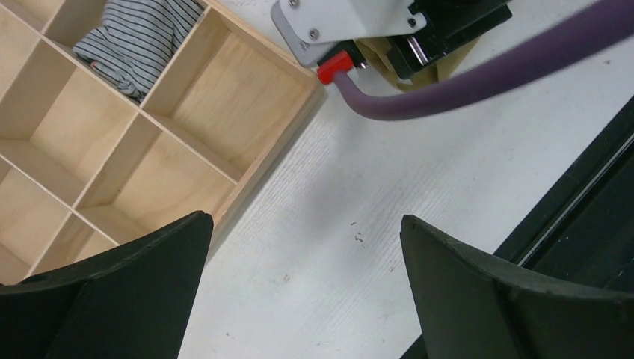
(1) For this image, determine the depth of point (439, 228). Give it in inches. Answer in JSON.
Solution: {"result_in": 12.3}
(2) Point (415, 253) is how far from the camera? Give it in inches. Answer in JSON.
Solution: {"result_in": 4.9}
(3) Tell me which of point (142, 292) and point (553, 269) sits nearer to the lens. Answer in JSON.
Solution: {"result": "point (142, 292)"}
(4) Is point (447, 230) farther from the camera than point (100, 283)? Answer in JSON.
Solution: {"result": true}
